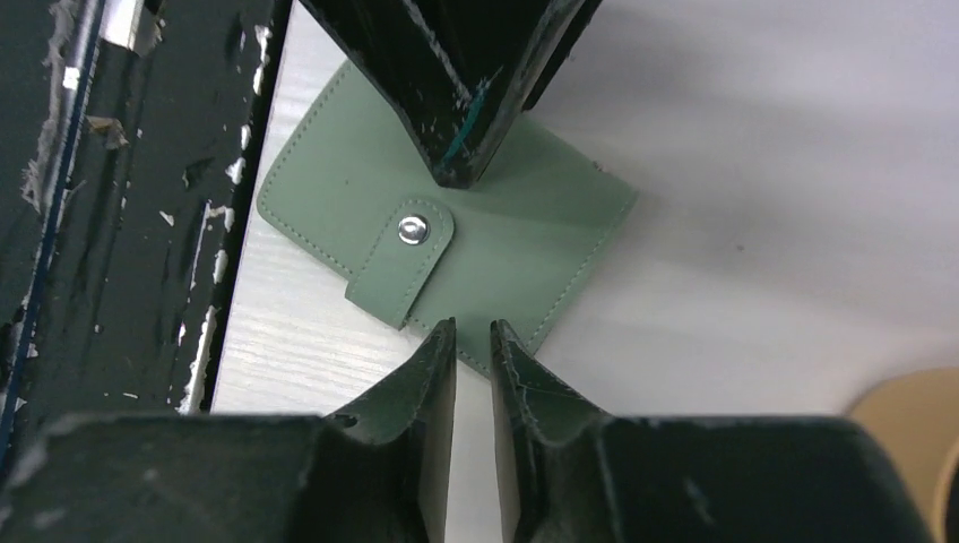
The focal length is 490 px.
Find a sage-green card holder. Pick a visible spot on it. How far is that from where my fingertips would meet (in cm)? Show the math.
Where the fingertips would meet: at (471, 328), depth ≈ 15.0 cm
Sage-green card holder: at (491, 253), depth ≈ 15.4 cm
Ahead = object depth - fingertip depth = 15.4 - 15.0 = 0.4 cm
Right of the fingertips ≈ 0.6 cm
Down from the fingertips ≈ -2.3 cm
Total distance = √(ahead² + right² + down²) = √(0.4² + 0.6² + (-2.3)²) = 2.4 cm
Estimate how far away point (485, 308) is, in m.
0.156
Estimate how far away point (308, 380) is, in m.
0.168
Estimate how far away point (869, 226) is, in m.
0.171
